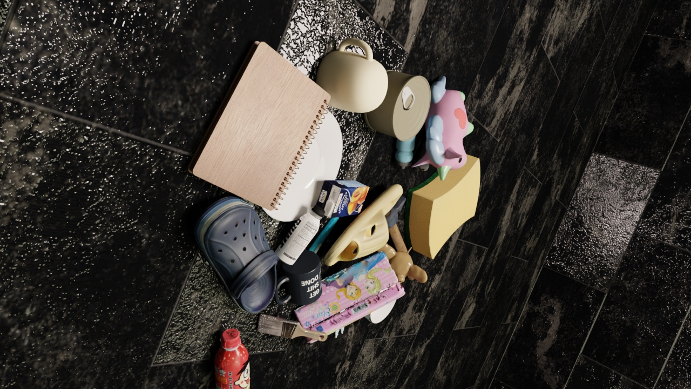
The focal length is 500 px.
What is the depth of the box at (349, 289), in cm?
105.9
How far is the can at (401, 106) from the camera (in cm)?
97.7
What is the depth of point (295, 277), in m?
0.889
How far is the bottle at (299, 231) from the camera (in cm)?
89.2
